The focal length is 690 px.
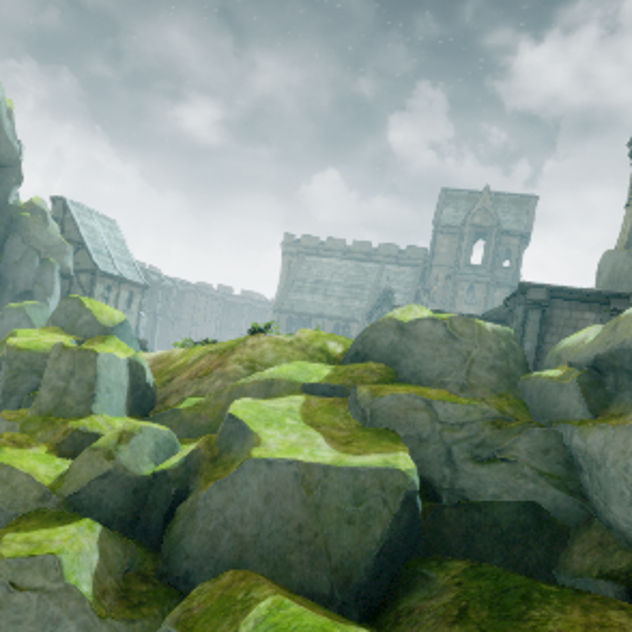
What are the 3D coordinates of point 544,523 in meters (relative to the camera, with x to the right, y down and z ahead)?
(4.59, 4.23, 13.58)

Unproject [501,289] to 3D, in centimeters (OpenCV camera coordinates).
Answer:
(1861, -229, 6974)

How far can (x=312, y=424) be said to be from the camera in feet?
50.7

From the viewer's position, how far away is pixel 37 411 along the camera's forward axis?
16.8m

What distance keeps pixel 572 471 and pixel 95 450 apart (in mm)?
9859

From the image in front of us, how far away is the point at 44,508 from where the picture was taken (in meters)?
13.4

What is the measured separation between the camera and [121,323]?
88.2 feet

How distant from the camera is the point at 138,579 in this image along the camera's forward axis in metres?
13.0

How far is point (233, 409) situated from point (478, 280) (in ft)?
187

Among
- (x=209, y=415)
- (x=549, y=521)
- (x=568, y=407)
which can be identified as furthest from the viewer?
(x=209, y=415)

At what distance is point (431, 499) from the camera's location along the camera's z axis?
14.8 metres

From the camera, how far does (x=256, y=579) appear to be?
11.2 m

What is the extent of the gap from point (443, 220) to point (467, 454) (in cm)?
6035

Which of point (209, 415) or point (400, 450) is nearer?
point (400, 450)

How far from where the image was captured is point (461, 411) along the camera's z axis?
15546 millimetres

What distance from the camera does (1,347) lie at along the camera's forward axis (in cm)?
2393

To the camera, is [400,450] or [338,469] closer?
[338,469]

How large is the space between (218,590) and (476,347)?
28.2 ft

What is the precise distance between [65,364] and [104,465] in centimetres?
442

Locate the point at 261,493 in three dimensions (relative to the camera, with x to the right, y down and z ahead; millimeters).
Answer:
(-1053, 3450, 12890)

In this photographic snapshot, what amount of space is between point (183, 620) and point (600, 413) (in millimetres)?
9044

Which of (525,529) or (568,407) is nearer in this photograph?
(525,529)

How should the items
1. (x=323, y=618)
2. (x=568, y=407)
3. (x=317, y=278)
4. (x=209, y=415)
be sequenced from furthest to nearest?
(x=317, y=278)
(x=209, y=415)
(x=568, y=407)
(x=323, y=618)
